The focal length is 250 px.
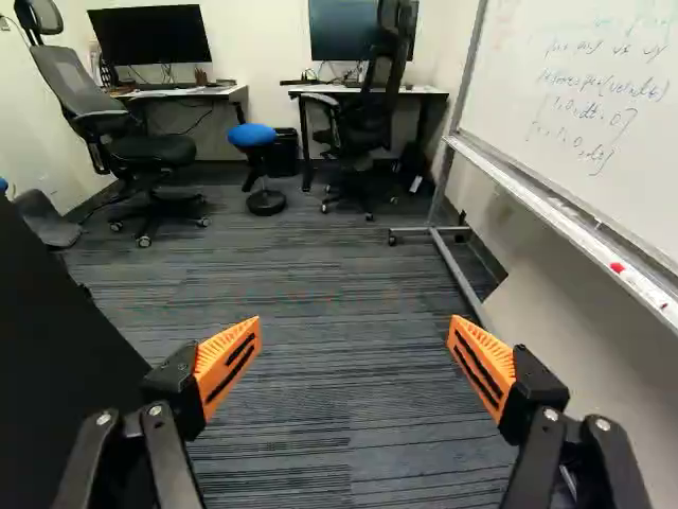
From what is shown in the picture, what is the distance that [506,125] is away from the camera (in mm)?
904

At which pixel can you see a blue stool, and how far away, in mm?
(253,137), 1627 mm

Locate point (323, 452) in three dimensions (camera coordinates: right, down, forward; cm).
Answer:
(-8.3, 62.0, 82.6)

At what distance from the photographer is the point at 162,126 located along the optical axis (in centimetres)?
240.4

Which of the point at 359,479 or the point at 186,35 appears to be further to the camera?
the point at 186,35

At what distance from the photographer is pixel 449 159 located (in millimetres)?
1380

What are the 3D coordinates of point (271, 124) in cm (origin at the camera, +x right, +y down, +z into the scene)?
(-74.8, -136.1, 243.3)

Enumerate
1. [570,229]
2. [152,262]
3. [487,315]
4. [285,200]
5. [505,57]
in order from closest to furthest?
[570,229] < [505,57] < [487,315] < [152,262] < [285,200]

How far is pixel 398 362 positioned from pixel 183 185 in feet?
8.213

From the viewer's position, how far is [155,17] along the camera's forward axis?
5.731 ft

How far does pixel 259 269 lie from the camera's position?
150.4cm

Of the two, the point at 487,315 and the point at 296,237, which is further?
the point at 296,237

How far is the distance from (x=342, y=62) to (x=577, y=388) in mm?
2581

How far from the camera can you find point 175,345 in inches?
44.16

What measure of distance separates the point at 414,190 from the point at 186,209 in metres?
1.907

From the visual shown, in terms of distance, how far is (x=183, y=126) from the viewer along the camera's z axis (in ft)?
7.904

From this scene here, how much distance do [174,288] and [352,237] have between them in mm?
1110

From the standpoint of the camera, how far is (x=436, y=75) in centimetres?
214.4

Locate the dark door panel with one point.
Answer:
(64, 361)
